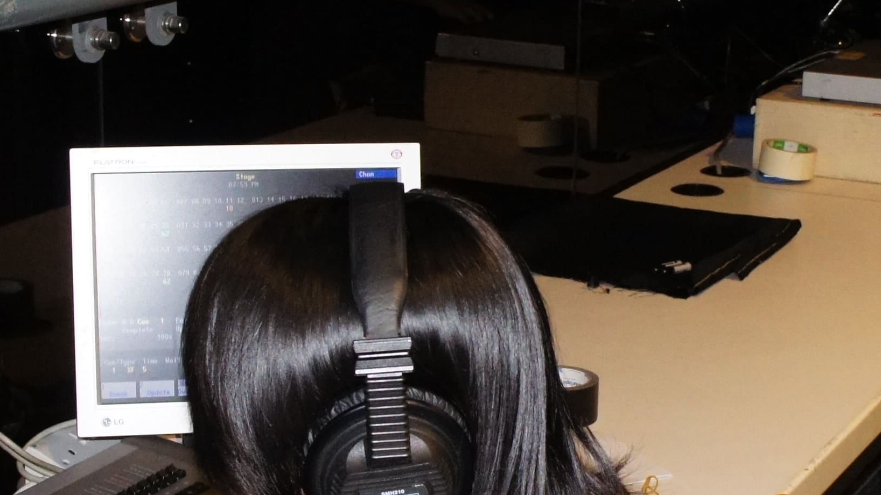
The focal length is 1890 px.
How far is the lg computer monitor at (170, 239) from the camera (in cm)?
185.1
